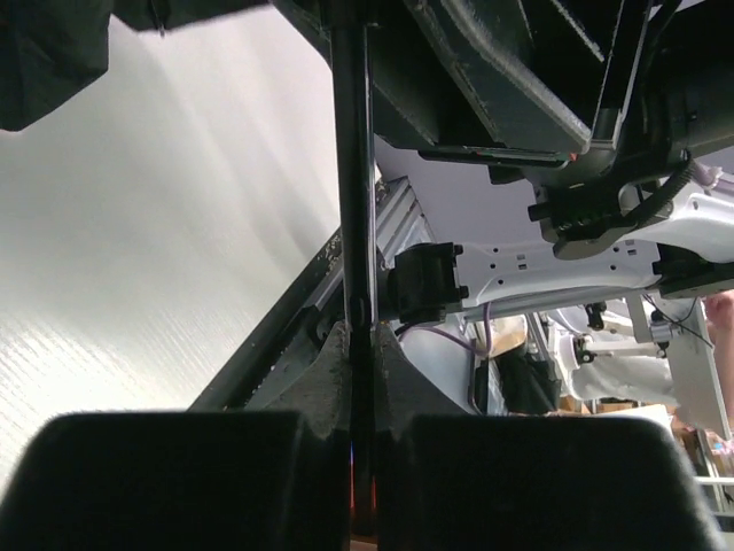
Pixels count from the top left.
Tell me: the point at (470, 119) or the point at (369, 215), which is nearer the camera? the point at (369, 215)
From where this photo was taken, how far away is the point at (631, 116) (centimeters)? roughly 20.9 cm
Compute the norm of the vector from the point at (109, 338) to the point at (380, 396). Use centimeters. roughly 29.1 cm
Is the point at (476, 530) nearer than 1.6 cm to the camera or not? no
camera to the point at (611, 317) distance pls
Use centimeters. roughly 132.0 cm
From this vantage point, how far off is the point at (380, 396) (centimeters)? roughly 8.7 cm
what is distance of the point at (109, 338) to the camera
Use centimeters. roughly 31.1 cm
